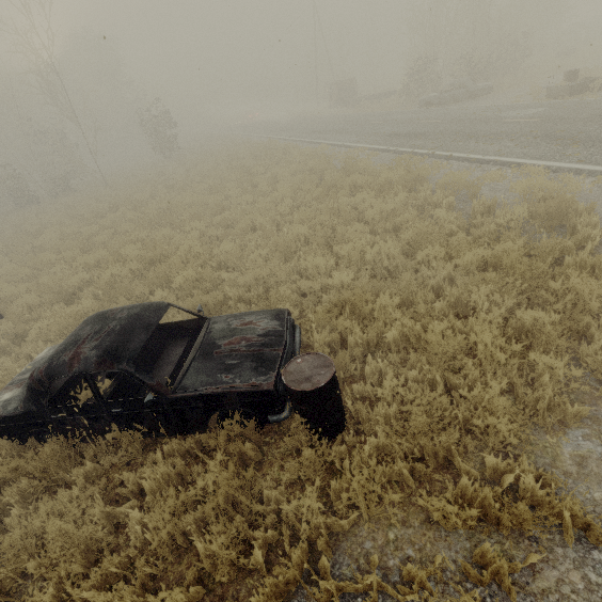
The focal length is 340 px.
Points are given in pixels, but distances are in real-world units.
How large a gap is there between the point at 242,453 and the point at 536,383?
127 inches

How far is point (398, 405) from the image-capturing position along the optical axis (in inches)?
154

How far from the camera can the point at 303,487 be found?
346cm

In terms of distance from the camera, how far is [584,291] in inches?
167

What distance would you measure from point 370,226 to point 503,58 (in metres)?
27.1

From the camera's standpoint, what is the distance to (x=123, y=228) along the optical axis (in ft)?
44.0

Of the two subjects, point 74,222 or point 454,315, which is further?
point 74,222

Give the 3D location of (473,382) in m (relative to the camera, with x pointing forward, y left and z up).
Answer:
(3.88, -1.95, -0.93)

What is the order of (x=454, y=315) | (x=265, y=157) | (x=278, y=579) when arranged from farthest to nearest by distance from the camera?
(x=265, y=157) > (x=454, y=315) > (x=278, y=579)

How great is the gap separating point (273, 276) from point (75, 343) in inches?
144

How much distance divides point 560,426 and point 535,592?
1.62 meters

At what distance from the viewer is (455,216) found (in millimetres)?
7374

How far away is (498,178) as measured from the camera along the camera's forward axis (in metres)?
8.97

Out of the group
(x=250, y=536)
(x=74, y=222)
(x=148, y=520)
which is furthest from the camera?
(x=74, y=222)

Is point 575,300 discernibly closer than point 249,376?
No

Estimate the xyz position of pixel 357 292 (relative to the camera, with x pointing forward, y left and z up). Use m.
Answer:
(5.13, -0.83, 0.11)

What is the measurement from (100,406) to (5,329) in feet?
18.2

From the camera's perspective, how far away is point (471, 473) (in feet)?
10.2

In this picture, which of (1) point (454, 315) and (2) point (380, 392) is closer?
(2) point (380, 392)

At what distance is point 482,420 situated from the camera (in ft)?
11.1

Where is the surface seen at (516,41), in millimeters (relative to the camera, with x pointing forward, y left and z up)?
(25235, -15074, 18194)
